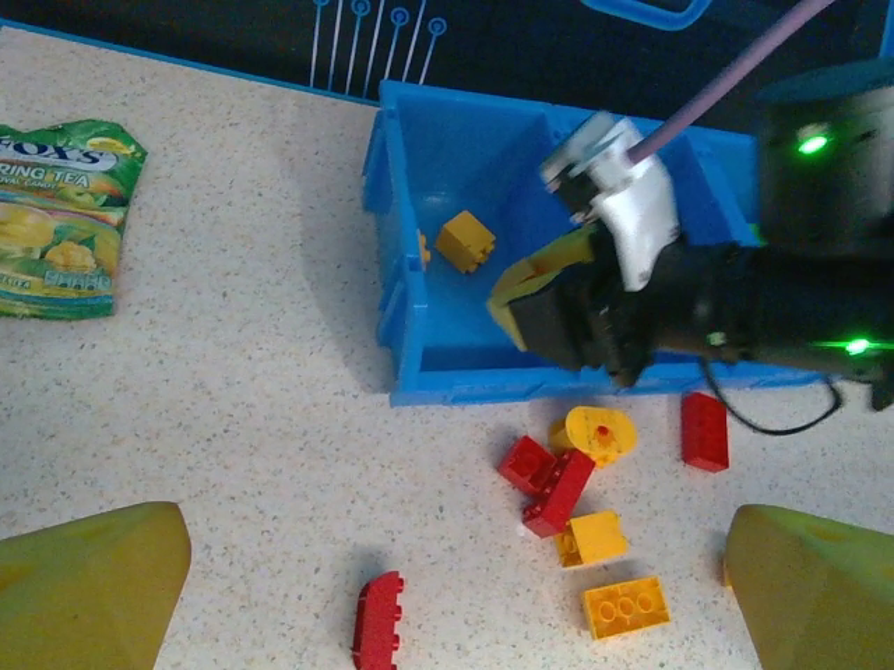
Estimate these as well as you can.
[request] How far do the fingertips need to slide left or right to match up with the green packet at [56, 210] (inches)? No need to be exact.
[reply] That's 11 inches to the left.
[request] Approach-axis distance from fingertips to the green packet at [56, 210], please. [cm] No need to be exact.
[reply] About 31 centimetres along the axis.
